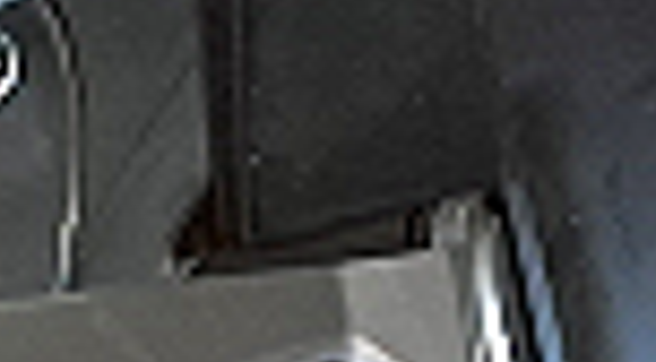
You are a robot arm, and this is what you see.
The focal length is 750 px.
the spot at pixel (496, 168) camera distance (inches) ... 17.0
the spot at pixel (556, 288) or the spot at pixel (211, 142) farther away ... spot at pixel (211, 142)
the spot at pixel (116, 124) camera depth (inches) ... 21.1
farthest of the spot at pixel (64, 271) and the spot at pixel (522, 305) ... spot at pixel (64, 271)
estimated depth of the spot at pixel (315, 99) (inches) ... 19.8
